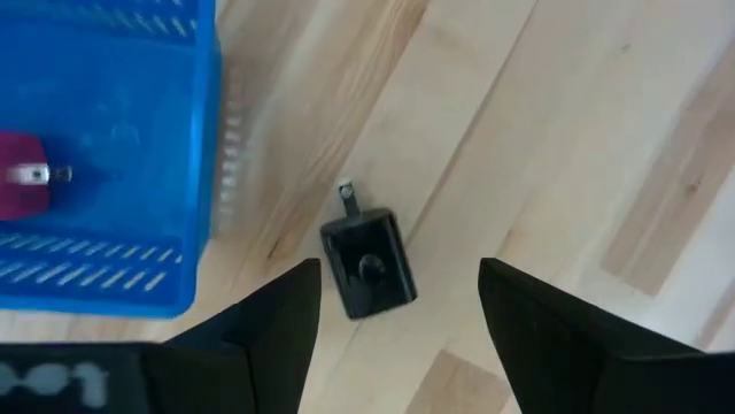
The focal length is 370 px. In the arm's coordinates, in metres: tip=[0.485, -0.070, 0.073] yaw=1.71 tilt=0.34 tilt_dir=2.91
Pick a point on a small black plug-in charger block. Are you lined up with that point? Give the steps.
Small black plug-in charger block: pixel (368, 265)
Going straight down, the gripper lands at: (383, 255)
Offset right in the image ≈ -0.007 m
Offset up in the image ≈ -0.004 m
Image right, in the arm's axes = (cos(yaw), sin(yaw)) = (cos(1.71), sin(1.71)) = (-0.139, 0.990)
Image up, in the arm's axes = (-sin(yaw), cos(yaw)) = (-0.990, -0.139)
Move = offset right × image right + offset up × image up = -0.007 × (-0.139, 0.990) + (-0.004) × (-0.990, -0.139) = (0.005, -0.006) m
New position = tip + move = (0.485, -0.070) + (0.005, -0.006) = (0.490, -0.076) m
Length of the move = √(0.005² + (-0.006)²) = 0.008 m
Lined up (within 0.02 m)? 0.008 < 0.02, so yes
